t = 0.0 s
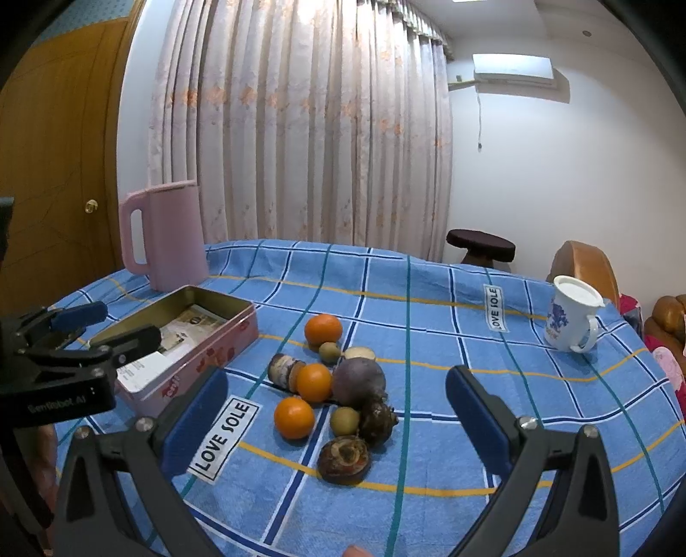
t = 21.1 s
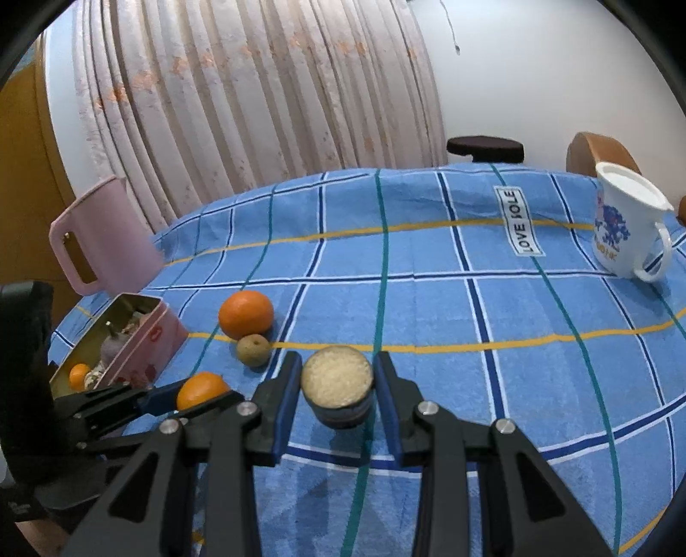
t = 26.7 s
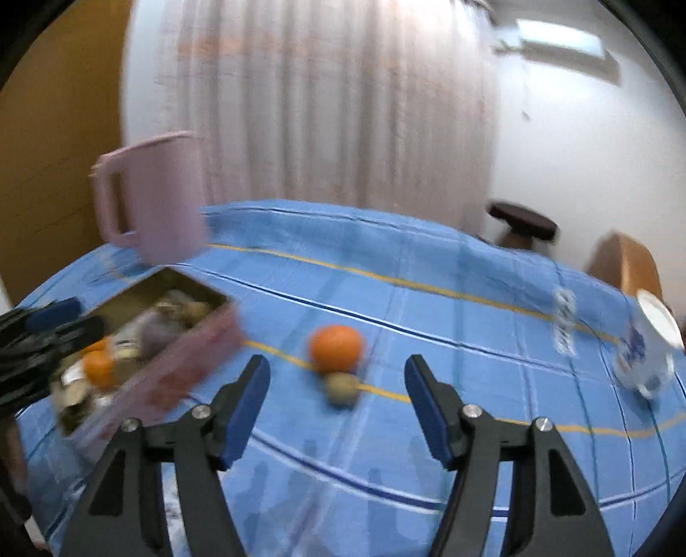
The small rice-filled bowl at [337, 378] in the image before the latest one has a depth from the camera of 11 centimeters.
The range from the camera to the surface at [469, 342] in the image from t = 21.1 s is 16 centimeters.
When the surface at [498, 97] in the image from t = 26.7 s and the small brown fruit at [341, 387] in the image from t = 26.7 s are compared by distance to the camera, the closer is the small brown fruit at [341, 387] in the image from t = 26.7 s.
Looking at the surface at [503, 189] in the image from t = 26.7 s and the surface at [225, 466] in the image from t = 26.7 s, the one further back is the surface at [503, 189] in the image from t = 26.7 s.
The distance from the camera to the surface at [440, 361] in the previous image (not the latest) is 15 centimeters.
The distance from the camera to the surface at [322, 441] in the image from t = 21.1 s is 13 centimeters.
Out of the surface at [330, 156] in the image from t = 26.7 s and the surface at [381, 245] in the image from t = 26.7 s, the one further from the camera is the surface at [330, 156] in the image from t = 26.7 s.
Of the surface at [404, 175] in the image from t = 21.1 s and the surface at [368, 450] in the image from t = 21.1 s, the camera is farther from the surface at [404, 175] in the image from t = 21.1 s.
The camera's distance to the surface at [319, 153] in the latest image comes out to 112 centimeters.
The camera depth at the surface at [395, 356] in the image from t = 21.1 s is 17 centimeters.
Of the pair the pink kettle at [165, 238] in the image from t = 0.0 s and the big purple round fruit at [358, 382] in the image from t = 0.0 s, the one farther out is the pink kettle.
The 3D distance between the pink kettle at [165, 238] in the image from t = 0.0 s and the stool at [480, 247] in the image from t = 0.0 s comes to 202 centimeters.
